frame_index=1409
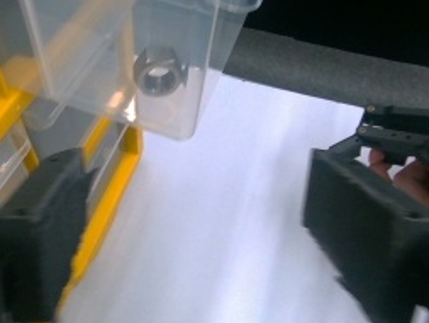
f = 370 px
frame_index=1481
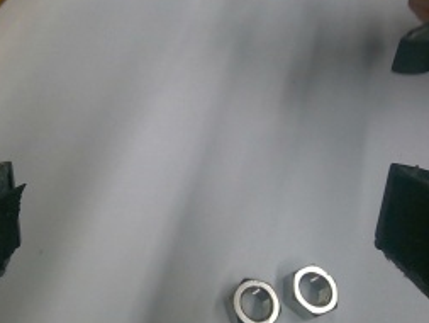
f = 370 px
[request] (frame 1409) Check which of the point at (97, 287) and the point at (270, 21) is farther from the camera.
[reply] The point at (270, 21)
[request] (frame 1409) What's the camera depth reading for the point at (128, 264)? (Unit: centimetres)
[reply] ~34.1 cm
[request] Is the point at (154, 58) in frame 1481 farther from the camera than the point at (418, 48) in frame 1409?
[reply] No
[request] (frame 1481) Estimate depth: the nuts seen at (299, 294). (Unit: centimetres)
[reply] ~17.3 cm
